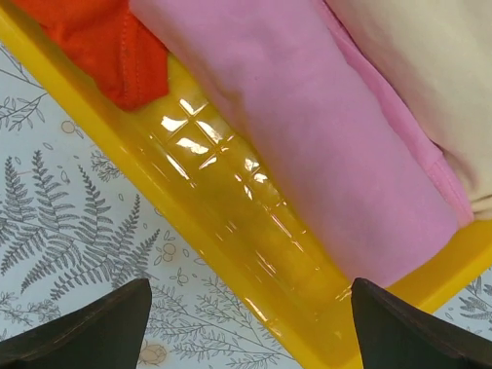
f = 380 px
**Question:** To set a cup down right next to the cloth at (474, 67), which side of the image should it go on, right or left?
**Answer:** right

**Question:** In an unaltered print of this photo, which half, left or right, should you tell a friend to check for the part of the cloth at (474, 67)?
**Answer:** right

